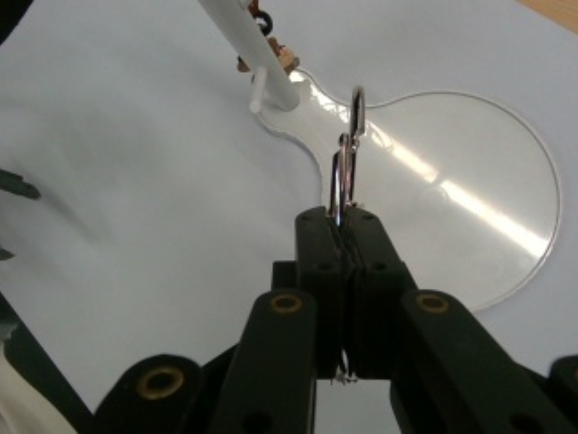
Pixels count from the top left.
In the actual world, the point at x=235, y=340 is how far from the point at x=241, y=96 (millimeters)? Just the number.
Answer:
215
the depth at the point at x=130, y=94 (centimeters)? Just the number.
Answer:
39.2
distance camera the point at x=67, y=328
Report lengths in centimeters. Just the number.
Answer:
38.3
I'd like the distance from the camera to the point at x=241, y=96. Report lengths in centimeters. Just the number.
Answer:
35.7
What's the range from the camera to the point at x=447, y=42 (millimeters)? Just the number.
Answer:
310
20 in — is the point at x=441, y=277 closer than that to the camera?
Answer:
Yes
